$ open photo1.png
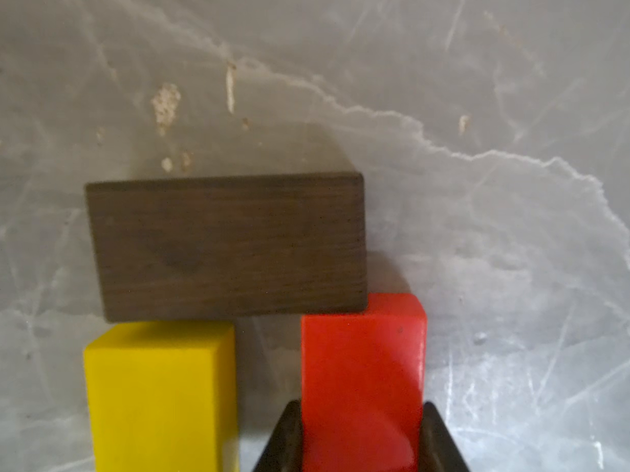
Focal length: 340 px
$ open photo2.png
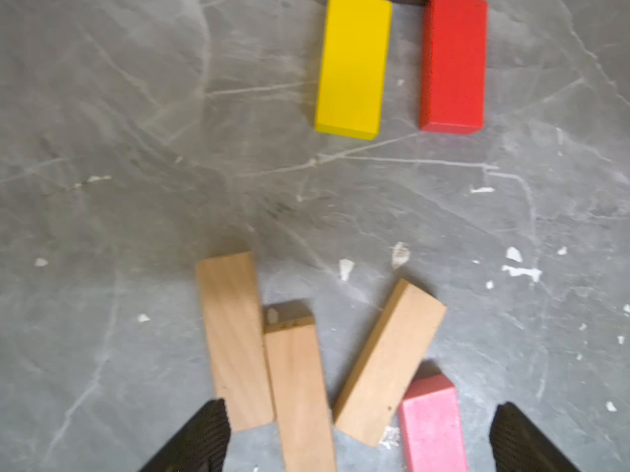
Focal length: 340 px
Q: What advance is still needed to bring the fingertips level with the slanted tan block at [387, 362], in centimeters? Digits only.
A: 6.1
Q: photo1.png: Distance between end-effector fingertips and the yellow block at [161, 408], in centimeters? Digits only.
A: 4.9
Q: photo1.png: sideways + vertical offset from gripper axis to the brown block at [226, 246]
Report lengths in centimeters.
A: 2.8 to the left, 5.0 up
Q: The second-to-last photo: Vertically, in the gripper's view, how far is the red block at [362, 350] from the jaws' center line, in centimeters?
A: 2.8 up
